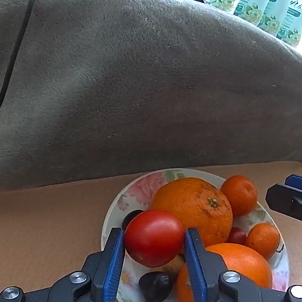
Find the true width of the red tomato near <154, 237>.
3.1 cm

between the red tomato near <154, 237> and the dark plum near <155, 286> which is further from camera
the dark plum

